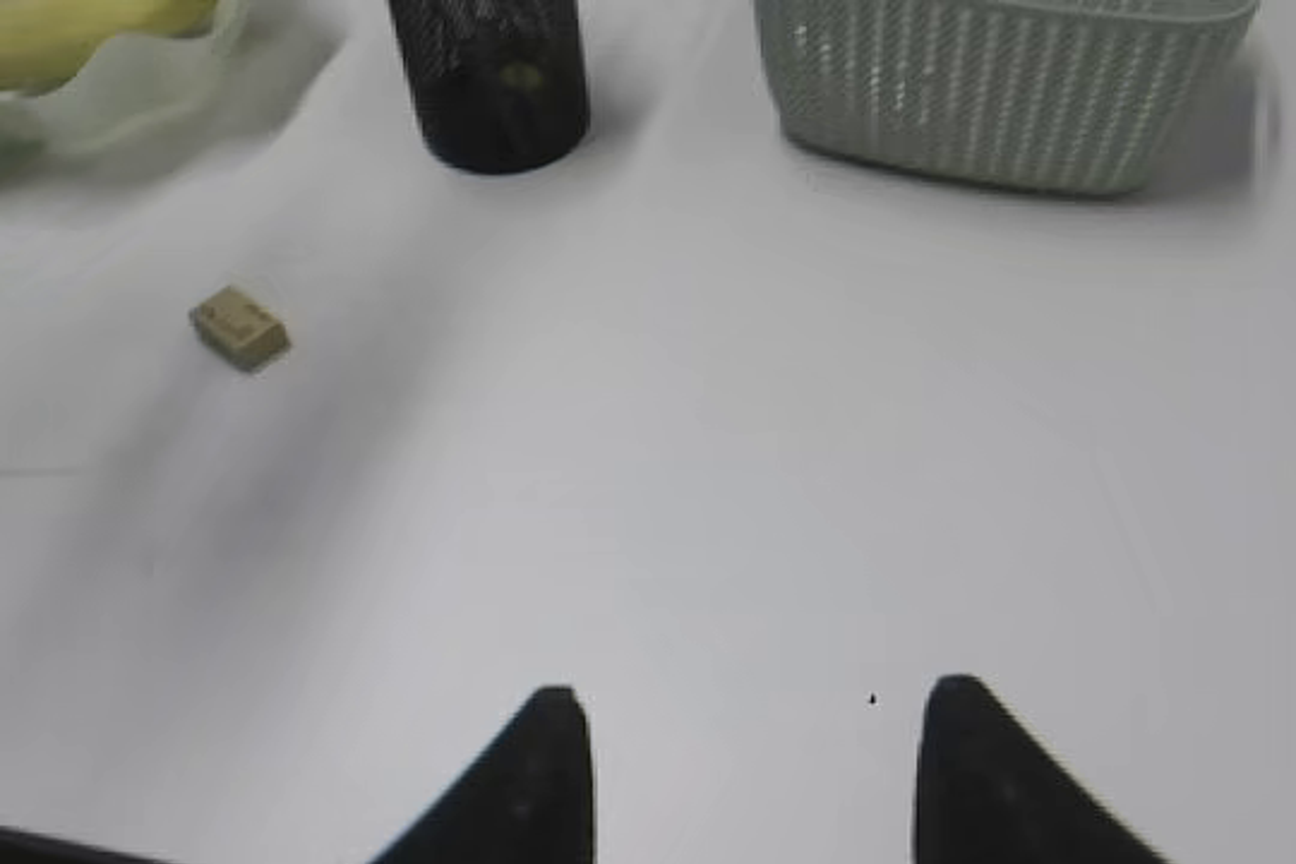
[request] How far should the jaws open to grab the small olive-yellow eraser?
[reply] 22 mm
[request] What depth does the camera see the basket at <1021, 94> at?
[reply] 446 mm
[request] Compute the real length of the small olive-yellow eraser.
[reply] 31 mm
